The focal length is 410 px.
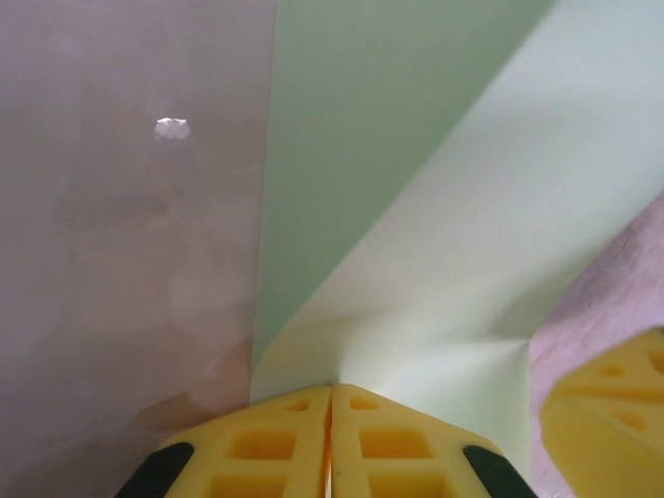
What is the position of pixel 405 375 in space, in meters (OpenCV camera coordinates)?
(0.020, 0.030, 0.101)

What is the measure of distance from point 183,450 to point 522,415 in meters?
0.135

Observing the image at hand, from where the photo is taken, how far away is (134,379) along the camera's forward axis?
0.215 ft

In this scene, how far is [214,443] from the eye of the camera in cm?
6.3

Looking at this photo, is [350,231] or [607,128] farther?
[607,128]

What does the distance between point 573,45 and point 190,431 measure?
0.110 metres

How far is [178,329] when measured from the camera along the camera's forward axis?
0.067m

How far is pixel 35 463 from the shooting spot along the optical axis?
6.1cm

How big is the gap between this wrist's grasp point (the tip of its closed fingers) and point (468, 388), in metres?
0.049

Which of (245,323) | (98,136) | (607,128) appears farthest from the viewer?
(607,128)

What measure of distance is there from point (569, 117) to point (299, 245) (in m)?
0.076

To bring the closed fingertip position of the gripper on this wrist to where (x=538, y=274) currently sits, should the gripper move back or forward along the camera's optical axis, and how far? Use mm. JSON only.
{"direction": "forward", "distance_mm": 27}

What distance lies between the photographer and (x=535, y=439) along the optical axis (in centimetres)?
16.7

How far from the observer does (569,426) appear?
0.080 meters

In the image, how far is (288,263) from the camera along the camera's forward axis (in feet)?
0.236

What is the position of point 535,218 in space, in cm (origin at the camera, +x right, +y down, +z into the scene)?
(5.6, -0.9, 10.8)

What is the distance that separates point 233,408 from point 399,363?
0.040 m

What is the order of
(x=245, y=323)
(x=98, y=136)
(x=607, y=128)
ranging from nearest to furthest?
(x=98, y=136) → (x=245, y=323) → (x=607, y=128)

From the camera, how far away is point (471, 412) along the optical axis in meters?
0.126

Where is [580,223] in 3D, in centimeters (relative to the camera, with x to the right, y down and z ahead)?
(7.8, -0.9, 12.4)

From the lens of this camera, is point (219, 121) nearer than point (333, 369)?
Yes

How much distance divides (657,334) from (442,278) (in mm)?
50

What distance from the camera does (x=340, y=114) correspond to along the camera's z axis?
67mm

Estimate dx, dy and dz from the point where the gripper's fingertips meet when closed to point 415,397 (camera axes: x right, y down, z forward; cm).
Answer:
(2.3, 0.4, 1.3)

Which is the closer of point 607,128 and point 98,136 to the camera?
point 98,136

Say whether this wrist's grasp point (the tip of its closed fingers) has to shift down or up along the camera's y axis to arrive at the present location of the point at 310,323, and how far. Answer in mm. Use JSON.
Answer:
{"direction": "up", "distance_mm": 21}

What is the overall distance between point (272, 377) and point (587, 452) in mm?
61
